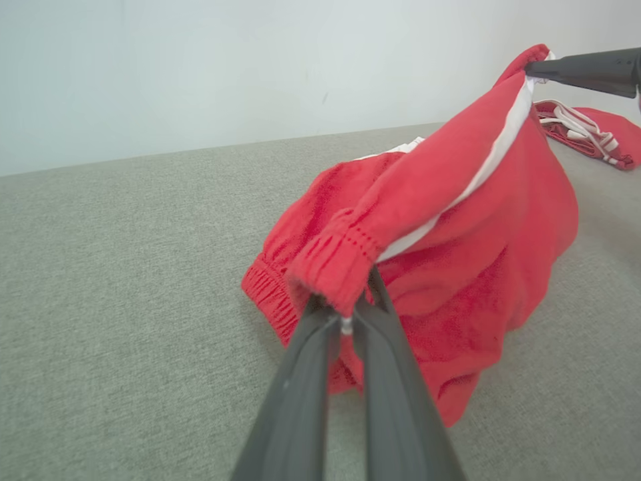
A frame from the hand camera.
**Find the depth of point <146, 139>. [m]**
0.516 m

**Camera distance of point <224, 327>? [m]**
0.190 m

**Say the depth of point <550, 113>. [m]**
0.468 m

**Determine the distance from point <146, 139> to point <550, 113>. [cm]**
62.0 cm

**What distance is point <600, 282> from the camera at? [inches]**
9.4 in

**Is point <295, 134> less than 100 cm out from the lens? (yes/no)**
Yes

